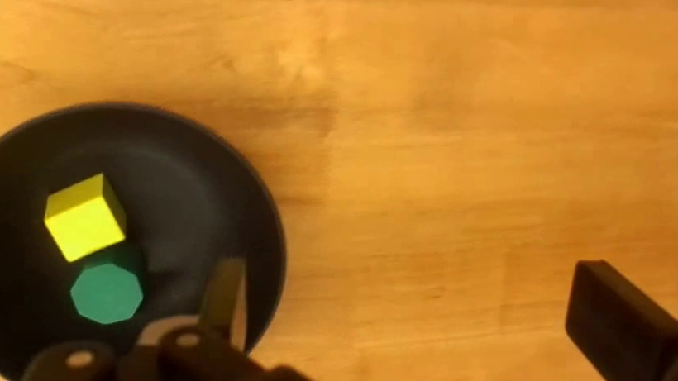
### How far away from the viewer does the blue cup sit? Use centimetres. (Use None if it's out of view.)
None

### Compared with the point at column 450, row 178, is the yellow cube farther from the camera? Write 1 for yes and 0 for no. (Use None if it's out of view.)
0

